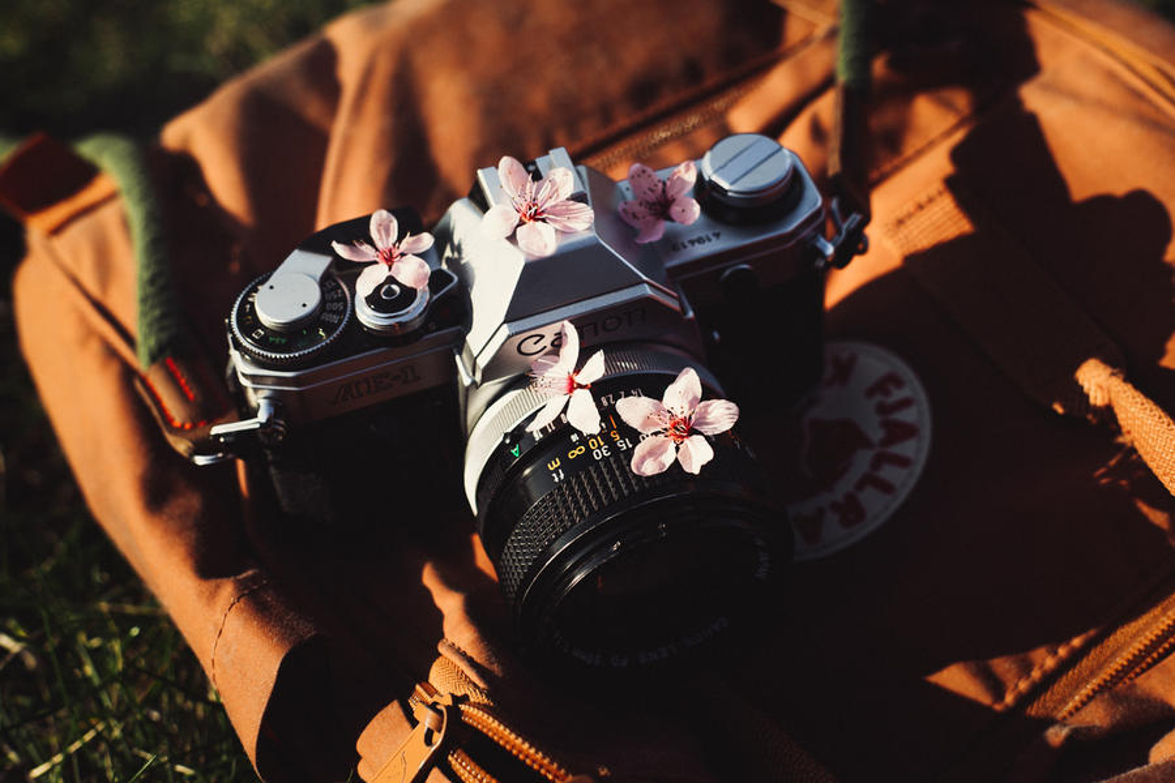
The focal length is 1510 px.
### what depth is the camera lens @ (620, 526) at
30.1 cm

### Of the two, the canon ae-1 camera @ (501, 354) and the green strap webbing @ (142, 240), which one is farther back?
the green strap webbing

### Estimate the camera's range to the camera strap lug @ (244, 435).
31.8 cm

